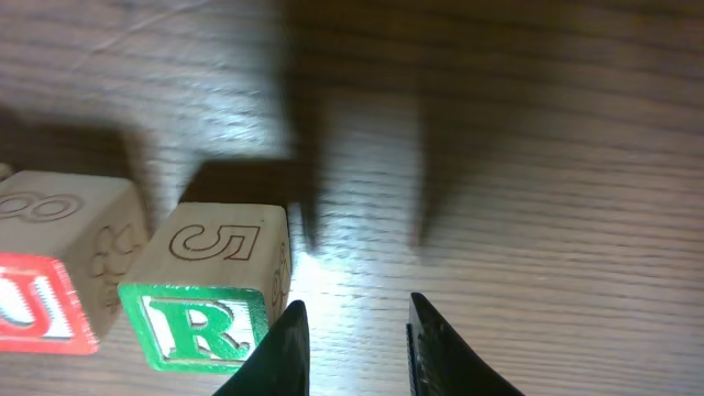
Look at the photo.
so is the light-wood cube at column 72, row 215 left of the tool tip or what Yes
